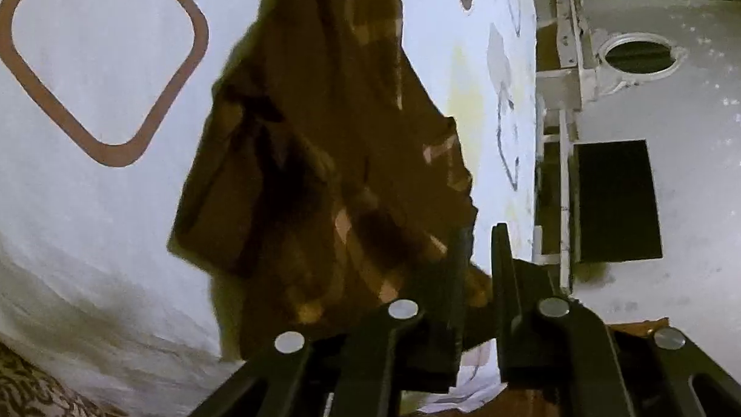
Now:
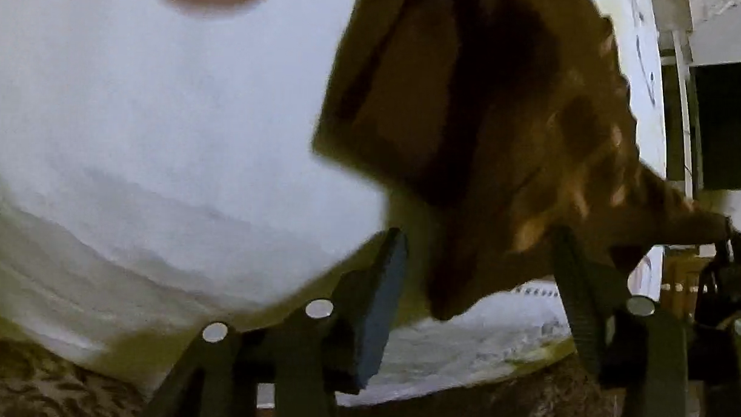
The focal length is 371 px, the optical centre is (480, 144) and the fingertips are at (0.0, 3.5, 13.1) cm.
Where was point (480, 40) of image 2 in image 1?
[277, 175]
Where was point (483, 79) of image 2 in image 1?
[277, 203]
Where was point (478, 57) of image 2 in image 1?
[275, 187]
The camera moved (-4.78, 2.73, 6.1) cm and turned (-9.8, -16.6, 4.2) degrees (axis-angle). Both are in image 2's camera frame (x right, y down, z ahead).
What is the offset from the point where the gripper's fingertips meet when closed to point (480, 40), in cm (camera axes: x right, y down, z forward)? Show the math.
Match in image 1: (277, 175)
Lens distortion: too large to triangulate
Depth by eye ≈ 13.6 cm
Right of the camera = (x - centre x) · depth / focal length = (480 - 480) · 13.6 / 371 = 0.0 cm
Down from the camera = (y - centre y) · depth / focal length = (40 - 144) · 13.6 / 371 = -3.8 cm
From the fingertips = (right, down, depth) - fingertips = (0.0, -3.8, 13.6) - (0.0, 3.5, 13.1) = (0.0, -7.3, 0.5) cm
Between the fingers? no
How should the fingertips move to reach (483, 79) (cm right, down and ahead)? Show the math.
Match in image 1: (277, 203)
Lens distortion: too large to triangulate
Depth by eye ≈ 13.6 cm
Right of the camera = (x - centre x) · depth / focal length = (483 - 480) · 13.6 / 371 = 0.1 cm
Down from the camera = (y - centre y) · depth / focal length = (79 - 144) · 13.6 / 371 = -2.4 cm
From the fingertips = (right, down, depth) - fingertips = (0.1, -2.4, 13.6) - (0.0, 3.5, 13.1) = (0.1, -5.9, 0.5) cm
Between the fingers? no
